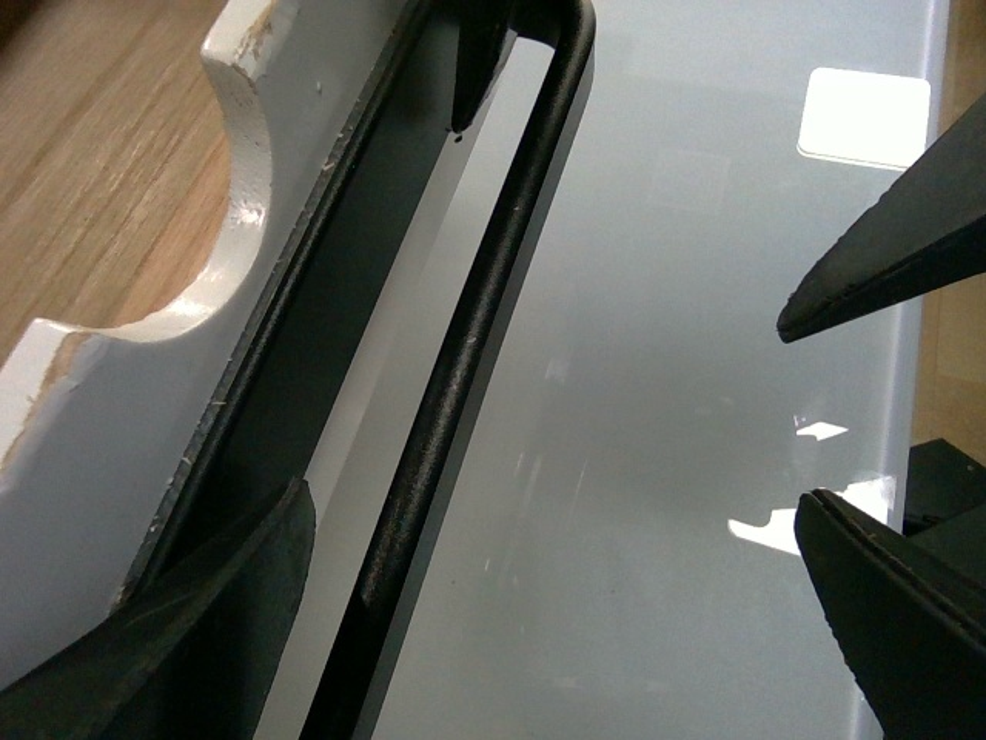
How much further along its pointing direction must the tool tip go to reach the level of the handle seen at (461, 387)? Approximately 0.6 cm.
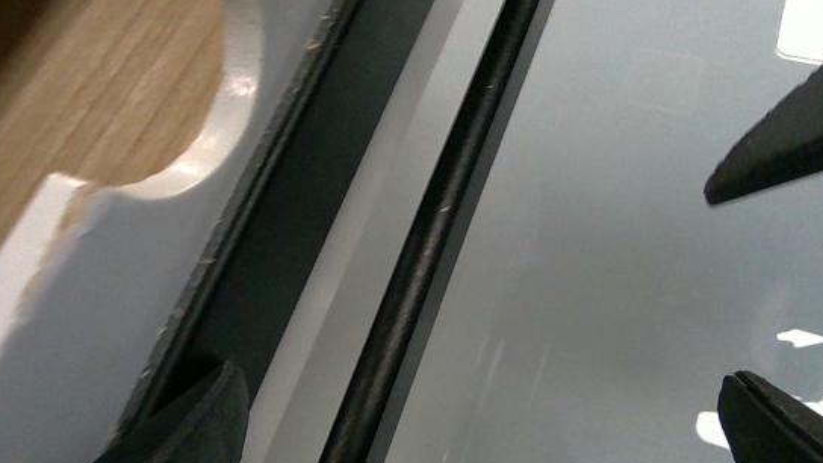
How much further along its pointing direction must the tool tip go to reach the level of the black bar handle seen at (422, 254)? Approximately 0.8 cm.
